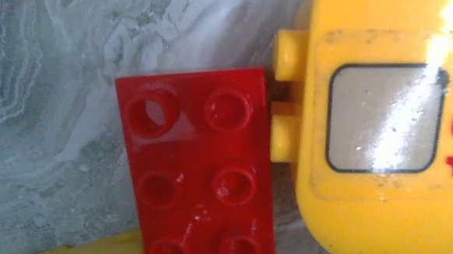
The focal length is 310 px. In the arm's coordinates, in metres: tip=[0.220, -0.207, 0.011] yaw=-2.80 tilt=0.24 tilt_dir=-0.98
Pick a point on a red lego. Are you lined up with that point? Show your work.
Red lego: at (198, 188)
Spot straight below the gripper: (257, 240)
Offset right in the image: about -0.011 m
Offset up in the image: about 0.026 m
Image right, in the arm's axes = (cos(yaw), sin(yaw)) = (cos(-2.80), sin(-2.80)) = (-0.942, -0.335)
Image up, in the arm's axes = (-sin(yaw), cos(yaw)) = (0.335, -0.942)
Move = offset right * image right + offset up * image up = -0.011 * (-0.942, -0.335) + 0.026 * (0.335, -0.942) = (0.019, -0.021) m
Target = tip + move = (0.220, -0.207) + (0.019, -0.021) = (0.239, -0.228) m
Distance to move = sqrt(0.019^2 + (-0.021)^2) = 0.028 m
Lined up (within 0.02 m)? 0.028 >= 0.02, so no
